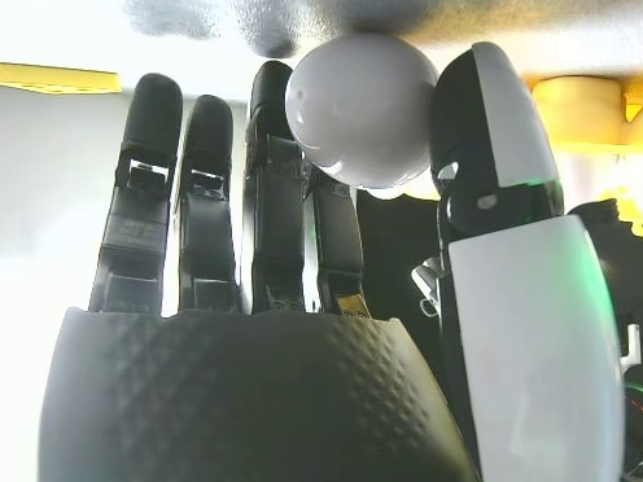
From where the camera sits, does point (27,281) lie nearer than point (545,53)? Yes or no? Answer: No
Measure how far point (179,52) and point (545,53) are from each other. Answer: That's roughly 14 centimeters.
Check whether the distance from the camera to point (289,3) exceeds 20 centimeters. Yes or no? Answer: No
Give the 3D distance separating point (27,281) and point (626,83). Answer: Approximately 38 centimeters.
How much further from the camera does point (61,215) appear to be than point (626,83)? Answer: About 16 centimeters.
